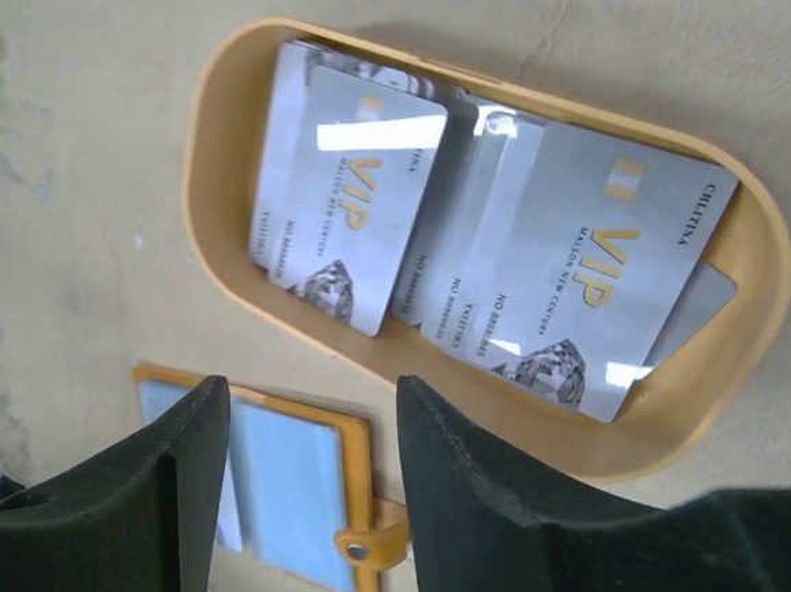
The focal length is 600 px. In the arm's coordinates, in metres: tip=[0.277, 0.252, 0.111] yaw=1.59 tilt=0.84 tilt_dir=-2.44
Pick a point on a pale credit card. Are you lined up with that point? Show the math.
Pale credit card: pixel (373, 128)
Going straight down, the gripper lands at: (451, 314)
Gap right in the image ≈ -0.025 m
Gap up in the image ≈ 0.065 m
Image right, in the arm's axes = (cos(yaw), sin(yaw)) = (cos(1.59), sin(1.59)) = (-0.019, 1.000)
Image up, in the arm's axes = (-sin(yaw), cos(yaw)) = (-1.000, -0.019)
Move = gap right * image right + gap up * image up = -0.025 * (-0.019, 1.000) + 0.065 * (-1.000, -0.019) = (-0.065, -0.026) m
Target = tip + move = (0.277, 0.252) + (-0.065, -0.026) = (0.212, 0.226) m
Length of the move = sqrt((-0.065)^2 + (-0.026)^2) = 0.070 m
Lined up (within 0.02 m)? 0.070 >= 0.02, so no
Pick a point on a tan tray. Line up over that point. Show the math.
Tan tray: pixel (676, 402)
Going straight down, the gripper lands at: (451, 314)
Gap right in the image ≈ 0.076 m
Gap up in the image ≈ -0.014 m
Image right, in the arm's axes = (cos(yaw), sin(yaw)) = (cos(1.59), sin(1.59)) = (-0.019, 1.000)
Image up, in the arm's axes = (-sin(yaw), cos(yaw)) = (-1.000, -0.019)
Move = gap right * image right + gap up * image up = 0.076 * (-0.019, 1.000) + (-0.014) * (-1.000, -0.019) = (0.013, 0.076) m
Target = tip + move = (0.277, 0.252) + (0.013, 0.076) = (0.290, 0.328) m
Length of the move = sqrt(0.013^2 + 0.076^2) = 0.077 m
Lined up before the move (within 0.02 m)? 0.077 >= 0.02, so no
